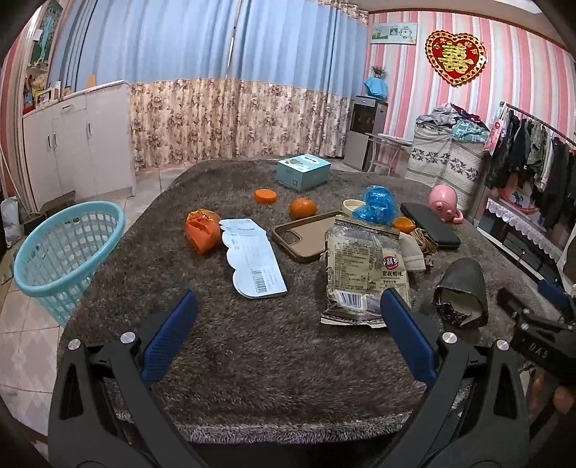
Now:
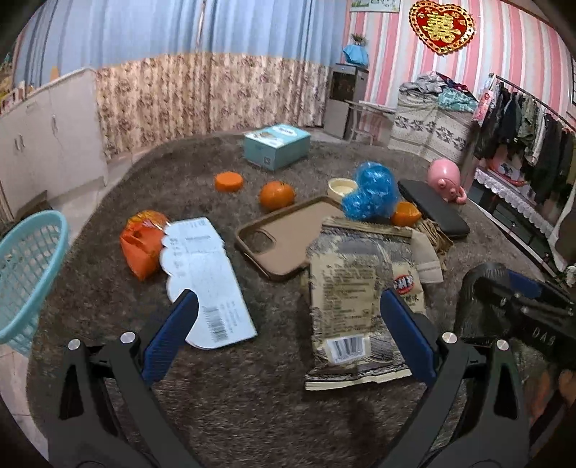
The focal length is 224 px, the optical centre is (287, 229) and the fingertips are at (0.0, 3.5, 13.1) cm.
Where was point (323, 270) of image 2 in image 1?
[335, 245]
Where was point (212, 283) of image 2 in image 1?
[257, 256]
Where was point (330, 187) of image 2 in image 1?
[344, 205]
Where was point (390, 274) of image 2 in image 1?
[380, 254]
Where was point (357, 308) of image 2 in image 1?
[357, 274]
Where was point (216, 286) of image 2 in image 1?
[260, 258]
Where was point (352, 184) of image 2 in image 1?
[361, 203]
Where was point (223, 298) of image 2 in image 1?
[265, 266]
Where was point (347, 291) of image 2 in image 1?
[350, 261]
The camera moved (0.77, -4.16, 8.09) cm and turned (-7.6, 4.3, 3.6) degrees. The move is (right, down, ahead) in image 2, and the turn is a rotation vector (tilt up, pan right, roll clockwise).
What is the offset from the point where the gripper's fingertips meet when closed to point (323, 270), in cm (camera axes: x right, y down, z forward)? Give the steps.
Match in image 1: (335, 245)
Lens distortion: small
Without the rotation = (335, 245) rotated by (7.6, -4.3, -3.6) degrees = (318, 213)
Disparity in y = 213 - 270 = -57 px
Pixels from centre = 213 - 229 = -16 px
Depth = (focal length * move down - pixels from centre * move ahead) / disparity = (224 * (-4.16) - (-16) * 8.09) / (-57) = (-931.84 - (-129.44)) / (-57) = -802.4 / (-57) = 14.1 cm
Right of the camera = (x - centre x) * depth / focal length = (323 - 287) * 14.1 / 224 = 2.3 cm
Down from the camera = (y - centre y) * depth / focal length = (270 - 229) * 14.1 / 224 = 2.6 cm
Offset = (right, down, depth) - fingertips = (2.3, 2.6, 14.1) - (0.0, 3.5, 13.1) = (2.3, -0.9, 1.0) cm
Would the fingertips close on that exact spot? maybe
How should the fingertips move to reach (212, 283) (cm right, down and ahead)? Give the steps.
Match in image 1: (257, 256)
Lens distortion: too large to triangulate
Depth ≈ 16.0 cm
Right of the camera ≈ -5.7 cm
Down from the camera ≈ 4.1 cm
Offset = (right, down, depth) - fingertips = (-5.7, 4.1, 16.0) - (0.0, 3.5, 13.1) = (-5.7, 0.6, 2.9) cm
Would the fingertips close on that exact spot? no
